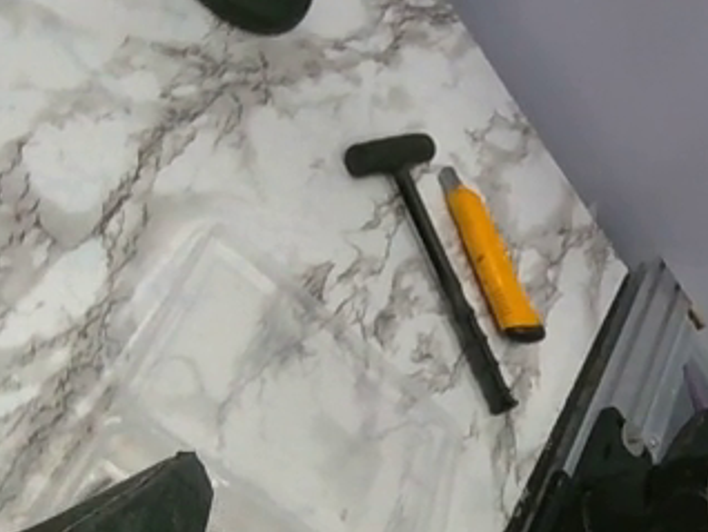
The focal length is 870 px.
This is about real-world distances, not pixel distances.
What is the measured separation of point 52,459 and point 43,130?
0.530ft

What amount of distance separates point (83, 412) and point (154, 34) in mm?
224

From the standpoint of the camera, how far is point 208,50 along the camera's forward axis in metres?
0.55

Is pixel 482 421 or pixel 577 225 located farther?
pixel 577 225

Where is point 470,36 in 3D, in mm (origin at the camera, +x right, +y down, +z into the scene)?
(100, -191, 752)

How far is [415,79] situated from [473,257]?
0.14 m

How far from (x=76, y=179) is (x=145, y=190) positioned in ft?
0.12

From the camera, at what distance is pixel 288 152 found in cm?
56.2

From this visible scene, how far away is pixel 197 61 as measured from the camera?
21.28 inches

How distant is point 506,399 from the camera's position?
1.960 feet

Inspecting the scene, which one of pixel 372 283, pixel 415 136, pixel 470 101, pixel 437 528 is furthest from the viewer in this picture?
pixel 470 101

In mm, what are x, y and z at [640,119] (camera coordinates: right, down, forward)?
(251, -130, 756)

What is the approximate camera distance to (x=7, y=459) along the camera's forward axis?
0.39 metres

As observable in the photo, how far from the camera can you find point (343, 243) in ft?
1.85

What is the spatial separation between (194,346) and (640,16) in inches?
18.45

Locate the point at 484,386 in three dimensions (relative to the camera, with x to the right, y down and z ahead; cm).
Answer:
(9.0, 8.3, 59.8)

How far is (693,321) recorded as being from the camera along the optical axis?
0.84 metres

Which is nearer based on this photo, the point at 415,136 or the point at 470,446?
the point at 470,446

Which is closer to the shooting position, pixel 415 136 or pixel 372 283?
pixel 372 283

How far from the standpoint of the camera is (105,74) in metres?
0.49

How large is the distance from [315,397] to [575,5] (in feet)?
1.39

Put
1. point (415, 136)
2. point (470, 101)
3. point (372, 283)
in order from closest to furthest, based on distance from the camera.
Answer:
point (372, 283)
point (415, 136)
point (470, 101)

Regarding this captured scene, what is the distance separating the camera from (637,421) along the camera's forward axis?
706 mm
